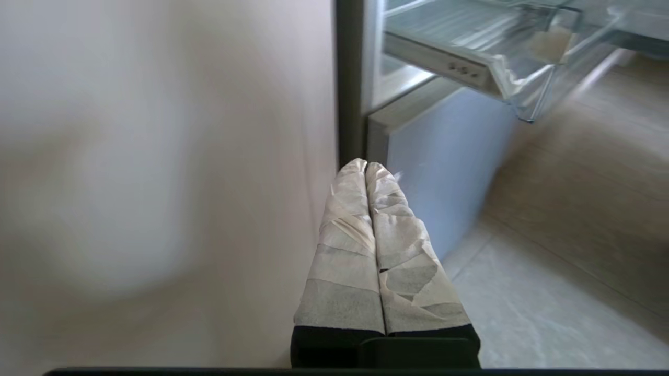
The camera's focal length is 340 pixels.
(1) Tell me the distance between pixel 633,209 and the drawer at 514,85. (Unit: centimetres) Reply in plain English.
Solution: Pixel 633,209 and the drawer at 514,85 sit about 143.1cm from each other.
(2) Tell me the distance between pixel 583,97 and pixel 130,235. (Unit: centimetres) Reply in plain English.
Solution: Pixel 583,97 and pixel 130,235 sit about 239.6cm from each other.
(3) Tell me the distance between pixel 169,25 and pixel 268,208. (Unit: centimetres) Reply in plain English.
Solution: Pixel 169,25 and pixel 268,208 sit about 30.6cm from each other.
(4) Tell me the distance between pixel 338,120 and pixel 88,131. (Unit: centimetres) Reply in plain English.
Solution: Pixel 338,120 and pixel 88,131 sit about 37.0cm from each other.
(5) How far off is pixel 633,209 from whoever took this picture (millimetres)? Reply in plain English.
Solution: The range from the camera to pixel 633,209 is 1438mm.
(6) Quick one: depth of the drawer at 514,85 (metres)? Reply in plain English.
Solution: In this image, the depth of the drawer at 514,85 is roughly 0.459m.
